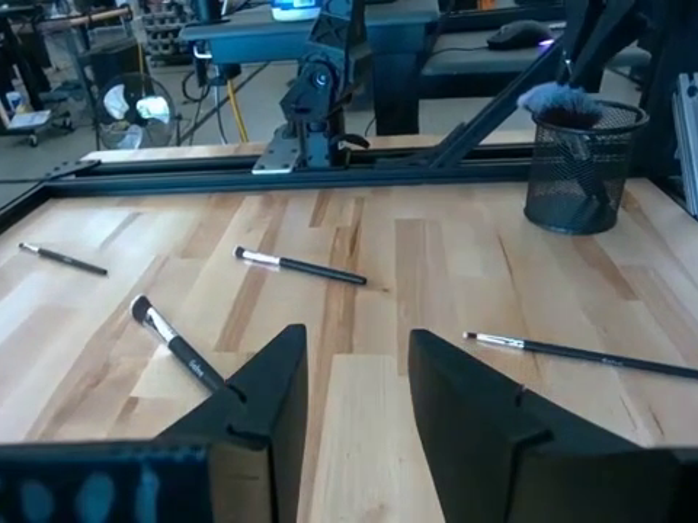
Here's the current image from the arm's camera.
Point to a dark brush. x=179, y=349
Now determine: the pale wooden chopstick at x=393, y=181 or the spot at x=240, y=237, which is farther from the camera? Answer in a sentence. I'd need a view that shows the pale wooden chopstick, and this one doesn't.
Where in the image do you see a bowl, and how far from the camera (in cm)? There isn't a bowl in this view.
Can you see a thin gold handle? no
